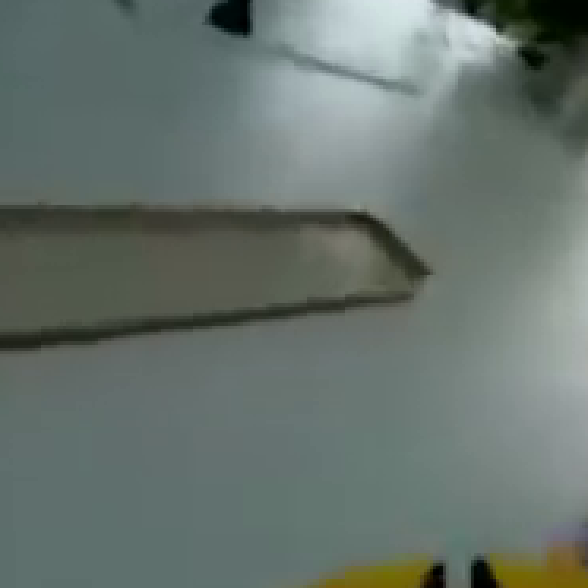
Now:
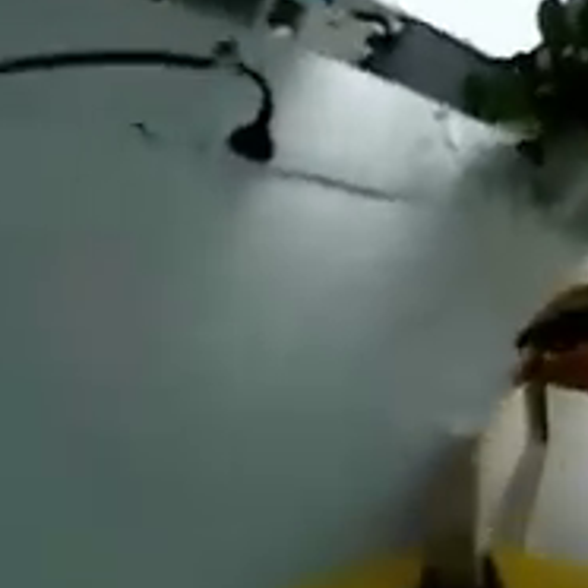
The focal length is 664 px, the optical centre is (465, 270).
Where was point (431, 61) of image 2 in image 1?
out of view
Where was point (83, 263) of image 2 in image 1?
out of view
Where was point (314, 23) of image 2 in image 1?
out of view
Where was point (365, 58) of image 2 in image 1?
out of view
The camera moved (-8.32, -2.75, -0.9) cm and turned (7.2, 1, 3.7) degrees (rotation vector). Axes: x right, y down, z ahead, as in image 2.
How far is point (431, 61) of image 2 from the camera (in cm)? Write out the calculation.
Same point in image 1: out of view, so can't triangulate
Depth by eye ≈ 238.2 cm
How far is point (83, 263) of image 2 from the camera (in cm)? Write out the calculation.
Same point in image 1: out of view, so can't triangulate
Depth by eye ≈ 22.0 cm
